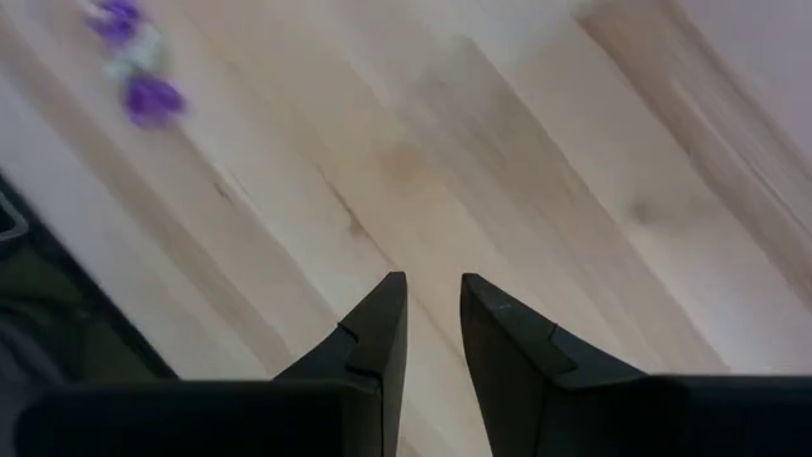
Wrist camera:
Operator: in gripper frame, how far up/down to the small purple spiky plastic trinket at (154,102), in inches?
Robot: Move the gripper 1.6 in up.
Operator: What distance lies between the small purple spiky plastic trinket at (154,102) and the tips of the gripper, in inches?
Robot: Estimated at 7.2 in.
